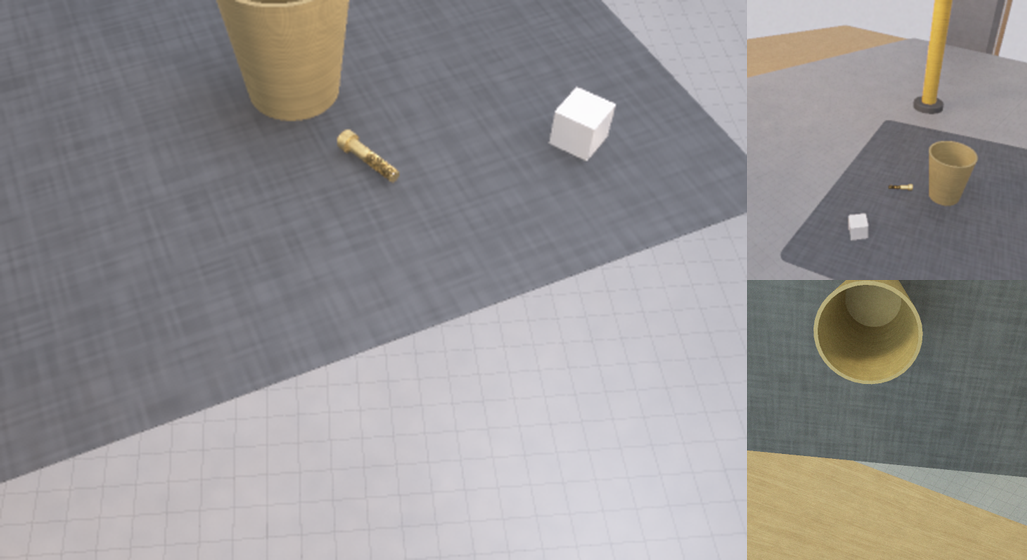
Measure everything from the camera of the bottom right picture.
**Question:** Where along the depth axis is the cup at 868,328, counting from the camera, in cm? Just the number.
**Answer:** 43.7

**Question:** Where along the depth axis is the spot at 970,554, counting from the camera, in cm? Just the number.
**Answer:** 176.9

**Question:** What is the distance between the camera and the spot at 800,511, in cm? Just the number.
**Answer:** 166.6

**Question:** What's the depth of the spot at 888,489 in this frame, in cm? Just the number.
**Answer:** 160.6

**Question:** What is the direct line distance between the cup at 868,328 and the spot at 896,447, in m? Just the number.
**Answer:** 0.145

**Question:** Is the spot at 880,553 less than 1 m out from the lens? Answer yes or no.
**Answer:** No

